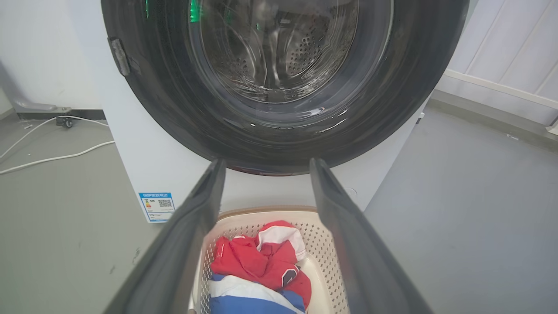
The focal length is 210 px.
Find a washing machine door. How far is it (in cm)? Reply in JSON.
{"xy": [174, 109], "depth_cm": 33.4}
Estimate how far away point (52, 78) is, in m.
0.834
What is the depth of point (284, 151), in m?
0.409
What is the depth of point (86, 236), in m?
0.532
